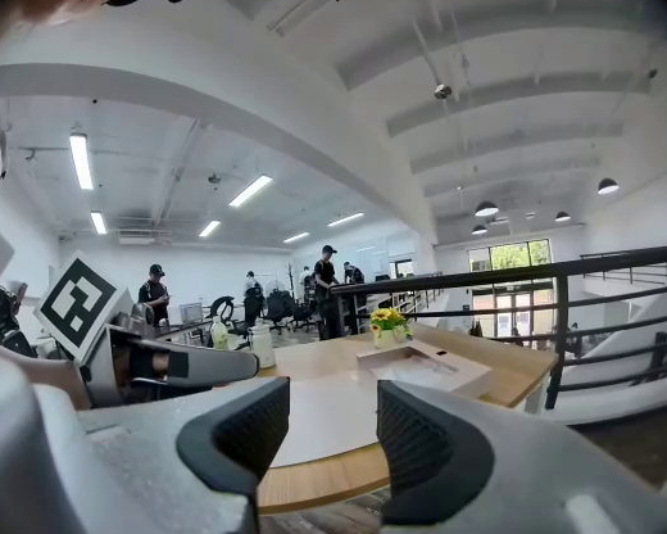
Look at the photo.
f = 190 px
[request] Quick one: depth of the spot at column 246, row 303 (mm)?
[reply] Looking through the camera, the spot at column 246, row 303 is about 3068 mm away.
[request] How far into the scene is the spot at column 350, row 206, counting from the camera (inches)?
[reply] In camera coordinates, the spot at column 350, row 206 has a depth of 221.2 in.
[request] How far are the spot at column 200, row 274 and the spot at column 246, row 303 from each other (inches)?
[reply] A string stretched from the spot at column 200, row 274 to the spot at column 246, row 303 would measure 123.6 in.
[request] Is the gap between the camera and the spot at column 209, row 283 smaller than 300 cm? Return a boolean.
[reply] false
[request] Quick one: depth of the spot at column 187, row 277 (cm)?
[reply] Along the camera's viewing axis, the spot at column 187, row 277 is 479.2 cm out.
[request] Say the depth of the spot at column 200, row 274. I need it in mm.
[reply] The depth of the spot at column 200, row 274 is 5035 mm.
